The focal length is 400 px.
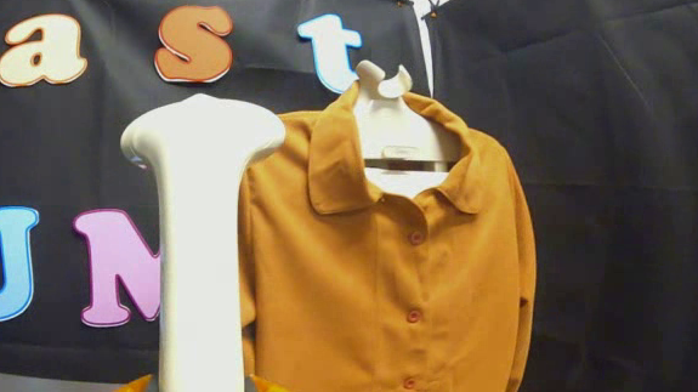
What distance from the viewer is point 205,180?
0.138m

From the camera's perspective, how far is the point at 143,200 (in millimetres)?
796

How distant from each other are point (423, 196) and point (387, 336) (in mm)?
181

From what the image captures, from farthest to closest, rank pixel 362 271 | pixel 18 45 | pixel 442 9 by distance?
pixel 442 9 → pixel 18 45 → pixel 362 271

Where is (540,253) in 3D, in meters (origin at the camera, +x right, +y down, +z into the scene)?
(0.494, 0.147, 0.904)

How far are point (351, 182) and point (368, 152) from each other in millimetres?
68

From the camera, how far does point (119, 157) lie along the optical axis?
2.534ft

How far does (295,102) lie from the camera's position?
102.0 centimetres

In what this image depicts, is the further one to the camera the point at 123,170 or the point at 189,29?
the point at 189,29

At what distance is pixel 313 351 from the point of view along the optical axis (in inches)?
15.21

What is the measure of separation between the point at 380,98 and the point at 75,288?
75.6 cm

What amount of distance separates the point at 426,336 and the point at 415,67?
1079 mm

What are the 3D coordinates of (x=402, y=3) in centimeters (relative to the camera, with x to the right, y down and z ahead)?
(25.7, -78.6, 129.7)

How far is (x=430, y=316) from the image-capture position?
1.451 feet

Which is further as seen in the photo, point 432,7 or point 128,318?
point 432,7

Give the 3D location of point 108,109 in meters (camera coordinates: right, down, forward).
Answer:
(-0.530, -0.238, 0.766)

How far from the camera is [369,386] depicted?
1.341 feet

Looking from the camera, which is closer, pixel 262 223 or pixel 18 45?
pixel 262 223

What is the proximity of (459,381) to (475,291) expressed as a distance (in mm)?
133

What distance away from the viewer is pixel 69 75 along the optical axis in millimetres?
716

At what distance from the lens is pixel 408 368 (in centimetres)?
42.6

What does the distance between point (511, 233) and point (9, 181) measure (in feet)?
3.150

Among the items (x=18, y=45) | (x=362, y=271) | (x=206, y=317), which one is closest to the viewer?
(x=206, y=317)
